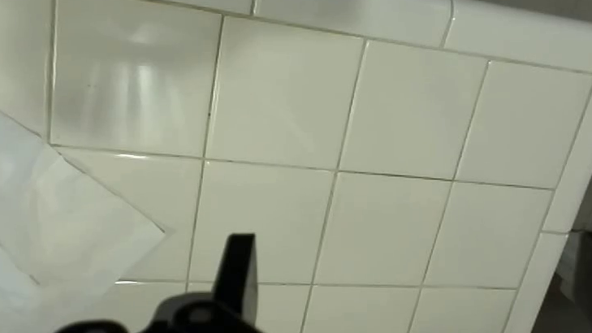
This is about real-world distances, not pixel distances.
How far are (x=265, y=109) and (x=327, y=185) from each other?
0.090m

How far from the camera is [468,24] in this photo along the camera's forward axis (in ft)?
1.579

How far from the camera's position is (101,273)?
48.3cm

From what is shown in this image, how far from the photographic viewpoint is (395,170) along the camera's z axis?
1.711ft

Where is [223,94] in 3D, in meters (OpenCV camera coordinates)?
(-0.055, -0.055, 0.455)

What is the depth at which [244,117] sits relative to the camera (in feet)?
1.531

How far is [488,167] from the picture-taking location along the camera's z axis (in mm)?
544

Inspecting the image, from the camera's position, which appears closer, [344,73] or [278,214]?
[344,73]

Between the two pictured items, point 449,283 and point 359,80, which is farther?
point 449,283

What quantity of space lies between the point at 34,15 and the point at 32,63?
33mm

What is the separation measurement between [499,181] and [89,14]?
0.379 m

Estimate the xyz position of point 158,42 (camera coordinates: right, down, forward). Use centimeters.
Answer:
(-9.7, -8.8, 42.7)

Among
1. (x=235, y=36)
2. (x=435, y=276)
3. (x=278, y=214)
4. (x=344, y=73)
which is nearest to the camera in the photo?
(x=235, y=36)

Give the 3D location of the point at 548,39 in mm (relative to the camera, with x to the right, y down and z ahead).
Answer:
(215, -108, 505)

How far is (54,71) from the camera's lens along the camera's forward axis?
1.371 ft

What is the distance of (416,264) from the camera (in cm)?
57.0

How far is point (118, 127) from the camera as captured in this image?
445mm

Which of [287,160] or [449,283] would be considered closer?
[287,160]

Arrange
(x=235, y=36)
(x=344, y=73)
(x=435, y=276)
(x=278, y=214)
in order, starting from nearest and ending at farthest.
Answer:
(x=235, y=36) → (x=344, y=73) → (x=278, y=214) → (x=435, y=276)

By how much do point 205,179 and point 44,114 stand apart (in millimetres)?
128

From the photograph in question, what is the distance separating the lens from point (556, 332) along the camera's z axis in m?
2.051

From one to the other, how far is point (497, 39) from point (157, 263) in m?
0.339

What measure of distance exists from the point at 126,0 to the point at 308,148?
0.588ft
